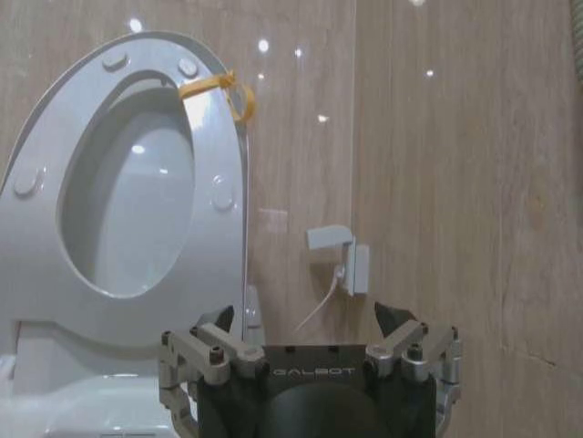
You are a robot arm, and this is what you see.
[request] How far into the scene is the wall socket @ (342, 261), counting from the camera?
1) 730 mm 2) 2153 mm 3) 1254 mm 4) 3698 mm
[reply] 1
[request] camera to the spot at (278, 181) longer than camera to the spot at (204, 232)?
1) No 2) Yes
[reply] 2
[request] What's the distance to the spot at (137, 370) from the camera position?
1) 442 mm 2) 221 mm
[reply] 1
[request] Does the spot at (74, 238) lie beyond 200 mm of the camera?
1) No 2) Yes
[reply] 2
